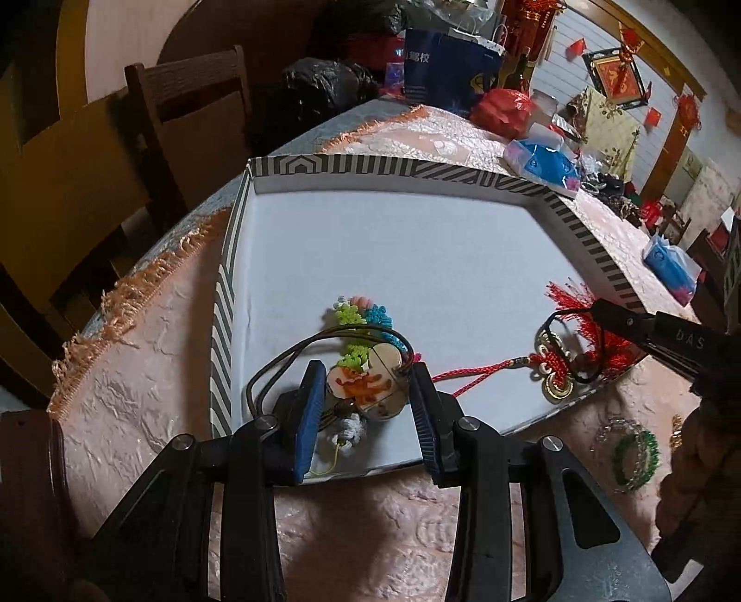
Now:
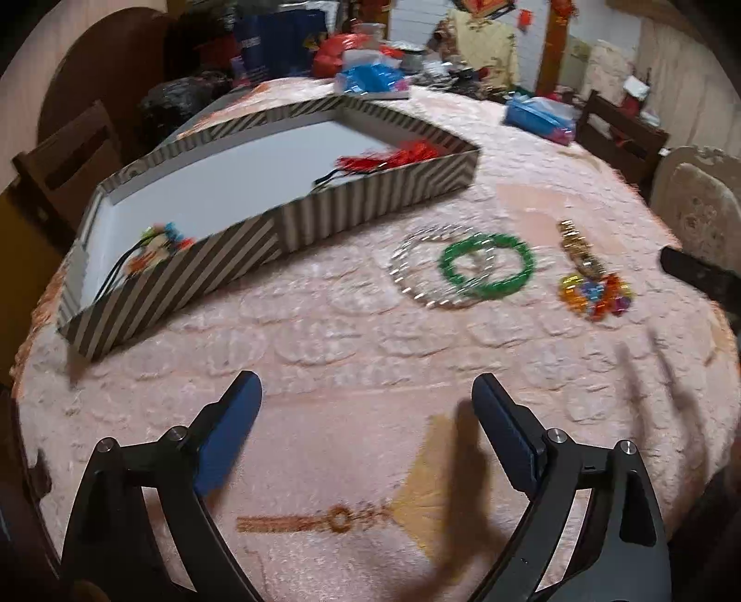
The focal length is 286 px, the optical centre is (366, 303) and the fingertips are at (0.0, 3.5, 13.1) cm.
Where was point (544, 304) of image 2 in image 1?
[649, 500]
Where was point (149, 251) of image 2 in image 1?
[375, 373]
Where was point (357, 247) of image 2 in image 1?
[575, 428]
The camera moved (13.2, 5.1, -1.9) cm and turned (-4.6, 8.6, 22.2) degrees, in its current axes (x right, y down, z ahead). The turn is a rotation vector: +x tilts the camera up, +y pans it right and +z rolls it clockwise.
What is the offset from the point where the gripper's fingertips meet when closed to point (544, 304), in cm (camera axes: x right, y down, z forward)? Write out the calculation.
Match in image 1: (649, 500)
Lens distortion: too large to triangulate
Depth by eye ≈ 14.9 cm
Right of the camera ≈ 10.8 cm
Down from the camera ≈ 0.1 cm
Offset = (right, down, depth) - fingertips = (10.8, 0.1, 14.9) - (0.0, 3.5, 13.1) = (10.8, -3.4, 1.8) cm
Between the fingers? no
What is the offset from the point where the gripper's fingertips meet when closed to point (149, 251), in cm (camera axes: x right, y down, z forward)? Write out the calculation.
Match in image 1: (375, 373)
Lens distortion: too large to triangulate
Depth by eye ≈ 14.0 cm
Right of the camera ≈ -13.7 cm
Down from the camera ≈ -3.2 cm
Offset = (right, down, depth) - fingertips = (-13.7, -3.2, 14.0) - (0.0, 3.5, 13.1) = (-13.7, -6.7, 0.9) cm
Between the fingers? no
